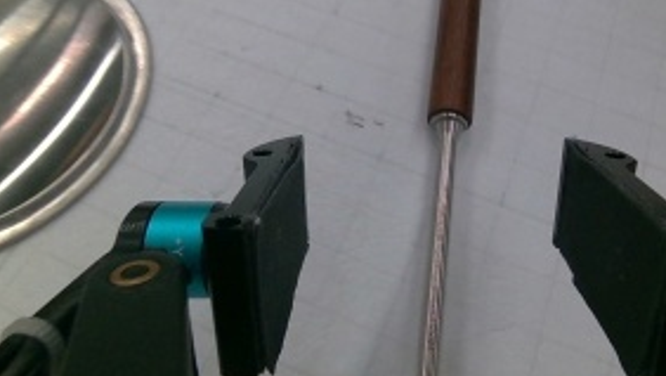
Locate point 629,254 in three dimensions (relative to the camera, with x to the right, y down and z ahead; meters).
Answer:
(0.046, 0.010, 0.076)

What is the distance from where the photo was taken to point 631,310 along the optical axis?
7.5 cm

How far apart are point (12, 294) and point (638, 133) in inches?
9.18

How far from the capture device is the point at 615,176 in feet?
0.270

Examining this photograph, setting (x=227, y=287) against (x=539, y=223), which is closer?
(x=227, y=287)

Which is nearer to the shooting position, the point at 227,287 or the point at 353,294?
the point at 227,287

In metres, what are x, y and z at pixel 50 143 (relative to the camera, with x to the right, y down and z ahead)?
(-0.103, -0.017, 0.198)

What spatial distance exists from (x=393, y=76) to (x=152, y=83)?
0.321ft

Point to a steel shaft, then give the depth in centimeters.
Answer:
[445, 206], 18.2 centimeters

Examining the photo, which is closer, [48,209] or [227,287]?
[227,287]

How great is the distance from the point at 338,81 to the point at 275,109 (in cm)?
2.9

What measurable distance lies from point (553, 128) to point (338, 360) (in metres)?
0.119

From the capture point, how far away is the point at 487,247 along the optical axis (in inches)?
7.00

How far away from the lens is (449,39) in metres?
0.198

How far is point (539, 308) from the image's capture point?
16.8 cm

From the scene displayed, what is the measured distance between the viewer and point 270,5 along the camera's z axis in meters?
0.228

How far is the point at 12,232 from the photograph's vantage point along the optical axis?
0.187 meters

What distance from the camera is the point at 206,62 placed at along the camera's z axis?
0.216m
